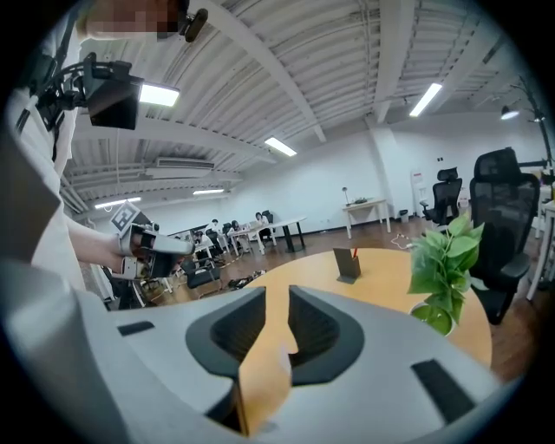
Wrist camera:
### From the camera, how far is the surface at (x=324, y=127)?
[a] 24.4 meters
[b] 12.3 meters
[c] 6.2 meters
[d] 3.1 meters
[d]

### From where this photo was taken, how far away is the surface at (x=239, y=131)?
[a] 1.6 meters
[b] 3.9 meters
[c] 5.9 meters
[d] 2.5 meters
[d]

### Guess how far the surface at (x=181, y=123) is from the lens.
[a] 1.6 meters
[b] 3.0 meters
[a]

### depth check: the surface at (x=234, y=264) vs the surface at (x=334, y=275), which is farther
[a] the surface at (x=334, y=275)
[b] the surface at (x=234, y=264)
[b]

### In the actual world, the surface at (x=334, y=275) is how far from the surface at (x=273, y=119)?
[a] 3.1 meters
[b] 1.1 meters
[c] 1.8 meters
[a]

